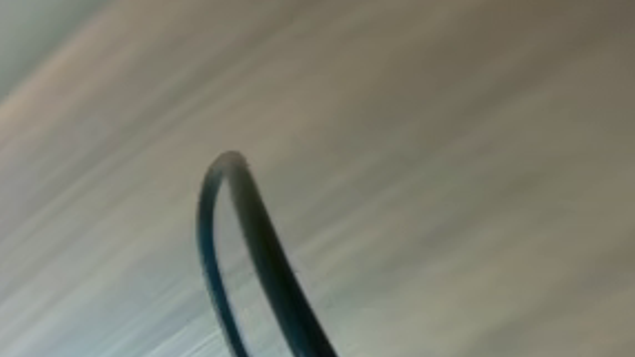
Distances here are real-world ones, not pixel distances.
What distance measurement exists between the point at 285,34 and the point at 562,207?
0.195 m

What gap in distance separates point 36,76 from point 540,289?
38.2cm

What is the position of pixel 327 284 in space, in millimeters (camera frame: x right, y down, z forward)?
(6, 55, 369)

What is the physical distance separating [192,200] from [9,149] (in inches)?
6.59

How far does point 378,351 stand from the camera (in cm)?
34.4

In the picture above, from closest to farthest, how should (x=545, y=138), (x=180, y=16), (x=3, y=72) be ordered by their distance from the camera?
(x=545, y=138) < (x=180, y=16) < (x=3, y=72)

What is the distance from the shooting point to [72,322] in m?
0.452

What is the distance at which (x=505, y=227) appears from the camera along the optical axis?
328mm

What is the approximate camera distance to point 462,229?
339mm

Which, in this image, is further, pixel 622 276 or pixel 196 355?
pixel 196 355

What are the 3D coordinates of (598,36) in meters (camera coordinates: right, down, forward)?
(0.133, -0.067, 0.331)

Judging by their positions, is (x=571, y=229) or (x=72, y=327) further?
(x=72, y=327)

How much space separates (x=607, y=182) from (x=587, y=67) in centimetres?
5.8

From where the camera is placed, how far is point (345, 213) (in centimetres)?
37.5

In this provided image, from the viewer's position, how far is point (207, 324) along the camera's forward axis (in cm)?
40.0

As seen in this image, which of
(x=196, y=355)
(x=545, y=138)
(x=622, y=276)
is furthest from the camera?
(x=196, y=355)

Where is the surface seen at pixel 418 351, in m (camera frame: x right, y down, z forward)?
(0.048, 0.082, 0.333)

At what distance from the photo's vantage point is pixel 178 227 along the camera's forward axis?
0.430m

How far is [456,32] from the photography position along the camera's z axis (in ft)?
1.219

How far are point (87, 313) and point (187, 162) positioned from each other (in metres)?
0.109

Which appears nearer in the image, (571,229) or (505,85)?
(571,229)

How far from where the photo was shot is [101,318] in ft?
1.447

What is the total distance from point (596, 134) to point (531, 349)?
10.3 centimetres
